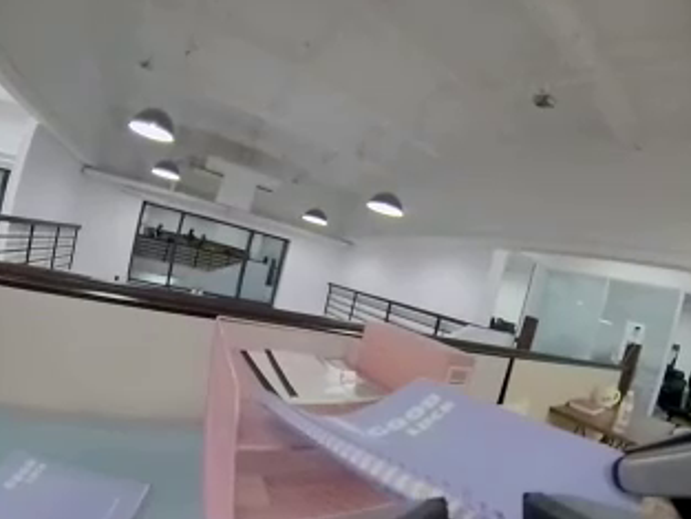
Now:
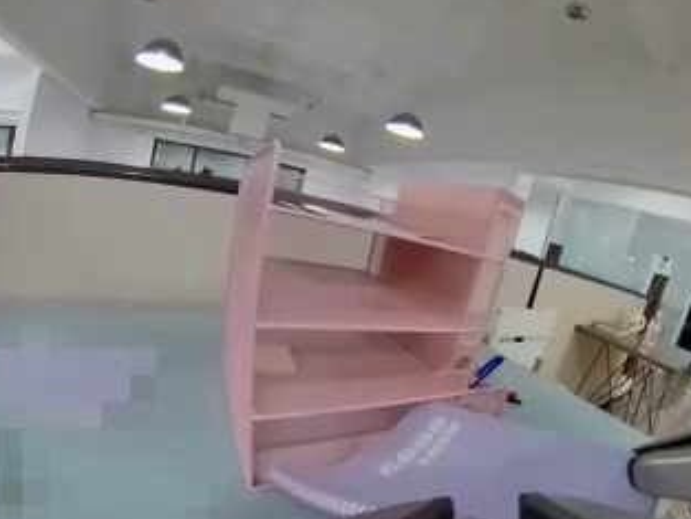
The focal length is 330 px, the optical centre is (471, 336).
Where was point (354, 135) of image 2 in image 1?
[337, 210]
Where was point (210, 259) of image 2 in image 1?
[190, 378]
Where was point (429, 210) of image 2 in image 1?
[390, 360]
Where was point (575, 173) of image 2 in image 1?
[547, 248]
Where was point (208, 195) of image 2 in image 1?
[188, 319]
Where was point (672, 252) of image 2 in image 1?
[644, 319]
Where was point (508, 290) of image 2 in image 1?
[480, 384]
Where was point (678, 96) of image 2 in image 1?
[642, 170]
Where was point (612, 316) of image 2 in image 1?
[586, 393]
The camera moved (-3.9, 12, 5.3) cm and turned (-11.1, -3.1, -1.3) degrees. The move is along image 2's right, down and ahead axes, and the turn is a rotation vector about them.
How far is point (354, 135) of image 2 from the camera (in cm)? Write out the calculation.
Same point in image 1: (337, 210)
Lens distortion: too large to triangulate
Depth ≈ 553.4 cm
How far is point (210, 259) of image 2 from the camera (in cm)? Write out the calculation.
Same point in image 1: (190, 378)
Lens distortion: too large to triangulate
Depth ≈ 57.6 cm
